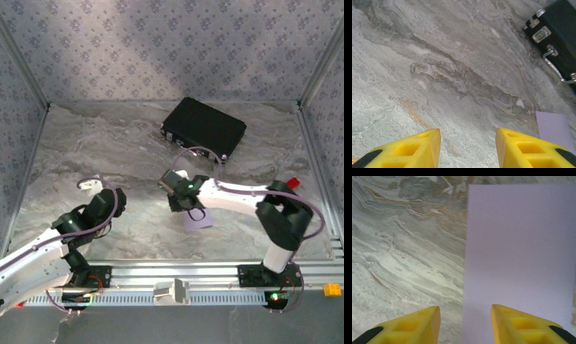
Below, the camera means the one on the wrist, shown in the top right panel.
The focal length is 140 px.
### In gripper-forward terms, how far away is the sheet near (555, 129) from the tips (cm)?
16.2cm.

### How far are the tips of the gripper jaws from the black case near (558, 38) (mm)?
362mm.

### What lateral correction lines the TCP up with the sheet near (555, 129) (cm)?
19.5cm to the right.

